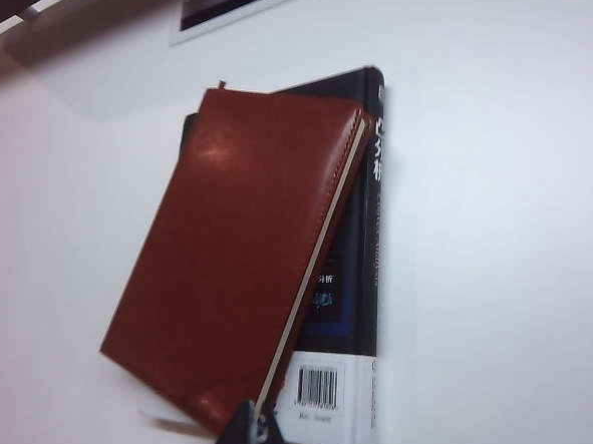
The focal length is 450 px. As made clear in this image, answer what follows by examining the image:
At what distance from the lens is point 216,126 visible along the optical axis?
0.34 meters

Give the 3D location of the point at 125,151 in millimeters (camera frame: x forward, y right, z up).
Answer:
(464, -173, 71)

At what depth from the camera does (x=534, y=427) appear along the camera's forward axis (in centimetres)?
23.2

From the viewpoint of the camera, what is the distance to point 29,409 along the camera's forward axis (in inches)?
16.80

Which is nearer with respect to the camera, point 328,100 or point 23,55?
point 328,100

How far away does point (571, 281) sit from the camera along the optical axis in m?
0.24

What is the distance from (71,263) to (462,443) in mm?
386

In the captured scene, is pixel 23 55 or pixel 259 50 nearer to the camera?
pixel 259 50

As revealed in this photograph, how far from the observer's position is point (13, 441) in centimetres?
42.6

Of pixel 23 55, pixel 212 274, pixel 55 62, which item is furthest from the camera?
pixel 23 55

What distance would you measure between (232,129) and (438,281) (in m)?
0.18

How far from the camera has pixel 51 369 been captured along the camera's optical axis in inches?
16.81

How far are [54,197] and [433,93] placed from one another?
16.31 inches

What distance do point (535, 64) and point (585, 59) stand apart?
26 mm

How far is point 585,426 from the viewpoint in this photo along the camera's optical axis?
0.726 ft

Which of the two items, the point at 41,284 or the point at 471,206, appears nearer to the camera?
the point at 471,206

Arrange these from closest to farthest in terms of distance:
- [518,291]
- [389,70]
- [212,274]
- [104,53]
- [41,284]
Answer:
1. [518,291]
2. [212,274]
3. [389,70]
4. [41,284]
5. [104,53]

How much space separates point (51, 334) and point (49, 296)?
0.04m

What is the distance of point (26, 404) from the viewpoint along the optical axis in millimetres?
430

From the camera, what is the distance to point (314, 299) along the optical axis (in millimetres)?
285

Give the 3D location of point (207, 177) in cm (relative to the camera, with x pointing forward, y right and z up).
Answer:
(33.1, -6.5, 3.2)

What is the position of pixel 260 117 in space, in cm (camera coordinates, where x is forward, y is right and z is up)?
(32.0, -2.5, 7.3)

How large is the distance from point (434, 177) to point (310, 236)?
3.55 inches
